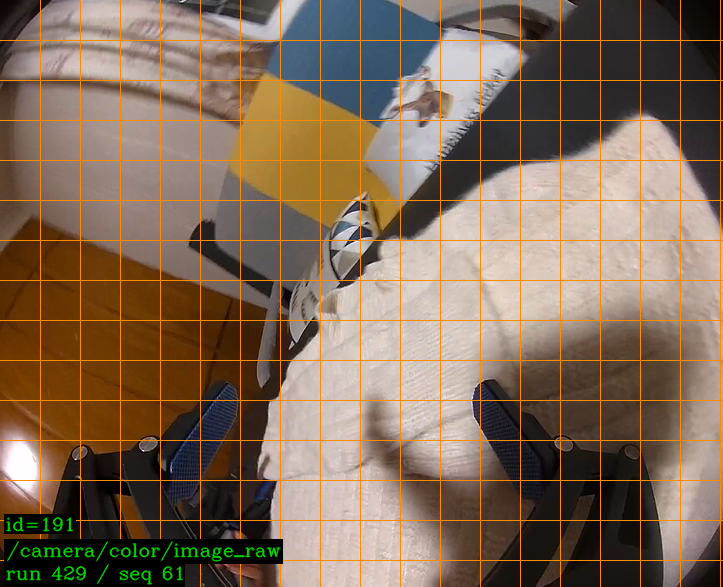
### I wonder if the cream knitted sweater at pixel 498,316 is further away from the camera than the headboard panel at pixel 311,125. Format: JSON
{"estimate": false}

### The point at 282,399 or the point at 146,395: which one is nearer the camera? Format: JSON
{"estimate": "point at 282,399"}

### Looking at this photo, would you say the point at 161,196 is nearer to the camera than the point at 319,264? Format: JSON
{"estimate": false}

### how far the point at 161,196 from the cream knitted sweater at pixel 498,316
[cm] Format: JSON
{"estimate_cm": 152.1}

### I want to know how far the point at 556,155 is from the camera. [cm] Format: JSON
{"estimate_cm": 13.6}

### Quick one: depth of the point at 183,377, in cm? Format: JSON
{"estimate_cm": 116.1}

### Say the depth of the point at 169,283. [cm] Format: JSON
{"estimate_cm": 142.3}

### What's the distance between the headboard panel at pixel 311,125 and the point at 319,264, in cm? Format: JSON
{"estimate_cm": 42.7}

